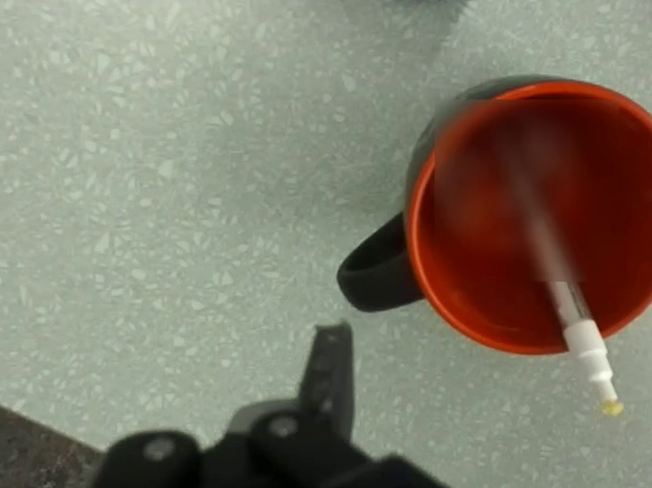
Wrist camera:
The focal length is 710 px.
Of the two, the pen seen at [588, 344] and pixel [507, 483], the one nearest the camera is the pen seen at [588, 344].
